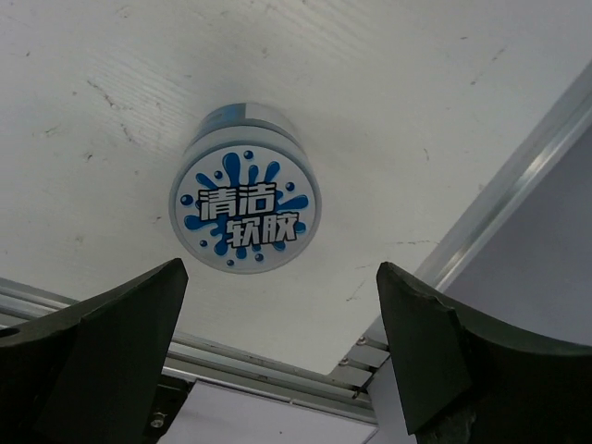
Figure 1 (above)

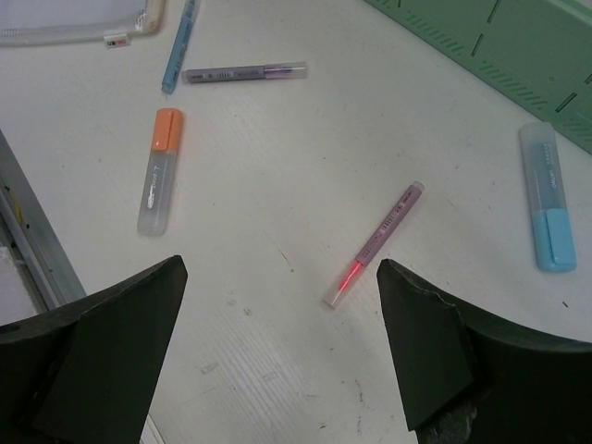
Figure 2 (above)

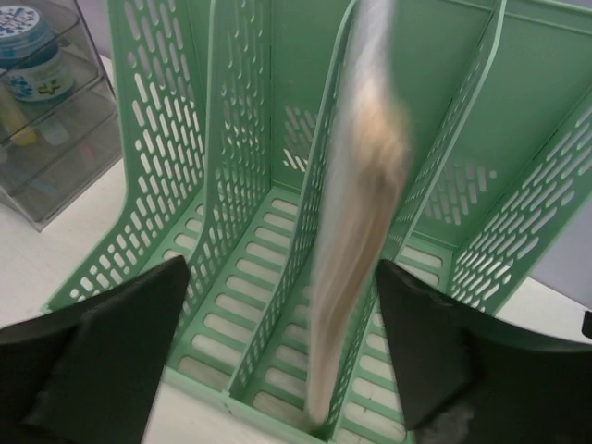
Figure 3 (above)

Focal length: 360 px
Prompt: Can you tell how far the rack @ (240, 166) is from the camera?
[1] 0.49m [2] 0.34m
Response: 2

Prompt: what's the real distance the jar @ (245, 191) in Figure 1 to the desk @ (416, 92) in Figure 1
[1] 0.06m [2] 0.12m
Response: 2

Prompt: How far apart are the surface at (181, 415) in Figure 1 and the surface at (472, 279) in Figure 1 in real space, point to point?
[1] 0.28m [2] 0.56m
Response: 1

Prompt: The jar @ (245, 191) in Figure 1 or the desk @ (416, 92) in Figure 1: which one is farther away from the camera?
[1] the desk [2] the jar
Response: 1

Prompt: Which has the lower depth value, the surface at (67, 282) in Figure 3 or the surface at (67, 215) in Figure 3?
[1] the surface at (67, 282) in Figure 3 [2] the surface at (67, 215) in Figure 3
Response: 1

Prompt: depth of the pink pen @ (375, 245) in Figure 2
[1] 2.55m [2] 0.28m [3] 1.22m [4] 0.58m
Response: 2

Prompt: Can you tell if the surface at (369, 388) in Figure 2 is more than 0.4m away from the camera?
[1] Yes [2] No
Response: 2

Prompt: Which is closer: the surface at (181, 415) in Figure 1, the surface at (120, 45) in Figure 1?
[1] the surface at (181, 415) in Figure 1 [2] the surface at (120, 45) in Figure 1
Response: 2

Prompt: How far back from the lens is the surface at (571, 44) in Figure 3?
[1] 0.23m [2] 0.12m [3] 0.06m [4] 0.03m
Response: 1

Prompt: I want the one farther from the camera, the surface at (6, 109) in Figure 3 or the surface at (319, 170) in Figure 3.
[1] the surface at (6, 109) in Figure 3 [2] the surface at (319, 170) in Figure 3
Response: 1

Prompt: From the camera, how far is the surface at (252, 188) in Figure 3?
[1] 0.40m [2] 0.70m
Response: 1

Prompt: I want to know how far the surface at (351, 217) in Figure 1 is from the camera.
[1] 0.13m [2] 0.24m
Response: 2

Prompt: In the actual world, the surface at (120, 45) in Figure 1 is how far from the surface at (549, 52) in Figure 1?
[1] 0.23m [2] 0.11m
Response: 1

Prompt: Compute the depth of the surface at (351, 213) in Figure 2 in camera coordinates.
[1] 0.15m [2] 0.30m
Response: 2

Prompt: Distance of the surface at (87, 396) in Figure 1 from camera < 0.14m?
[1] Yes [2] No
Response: 1

